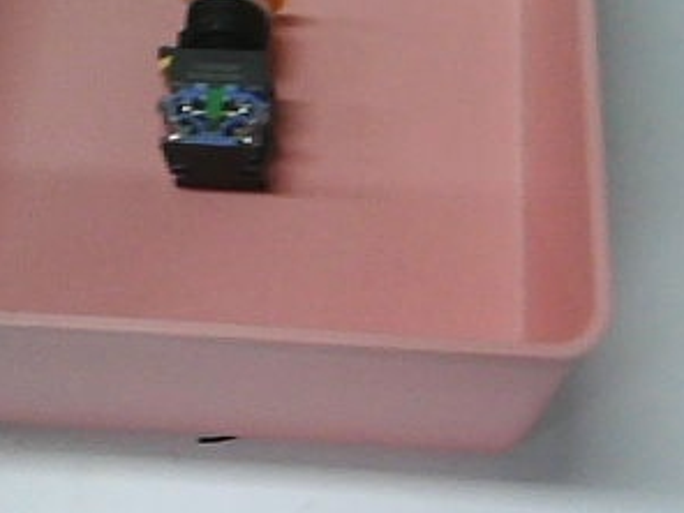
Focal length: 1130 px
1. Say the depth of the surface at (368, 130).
It's about 40.6cm away.
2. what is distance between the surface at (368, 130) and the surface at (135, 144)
Somewhere around 8.3cm.
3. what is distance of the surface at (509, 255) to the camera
Roughly 38.1cm from the viewpoint.
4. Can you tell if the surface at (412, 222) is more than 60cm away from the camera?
no
